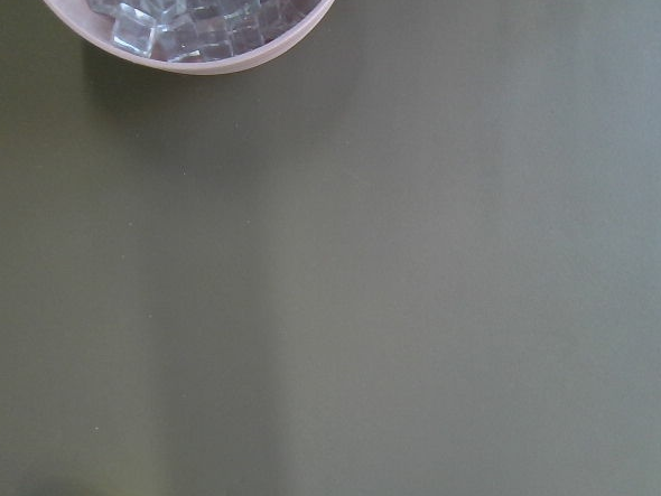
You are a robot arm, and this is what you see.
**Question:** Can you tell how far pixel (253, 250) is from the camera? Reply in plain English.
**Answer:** 38.2 cm, roughly.

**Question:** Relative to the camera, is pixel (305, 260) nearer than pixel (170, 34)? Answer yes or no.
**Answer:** No.

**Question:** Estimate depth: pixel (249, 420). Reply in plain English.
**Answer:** The camera is 38.8 cm from pixel (249, 420).

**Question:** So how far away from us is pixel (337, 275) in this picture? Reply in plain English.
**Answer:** Close to 38.1 cm.

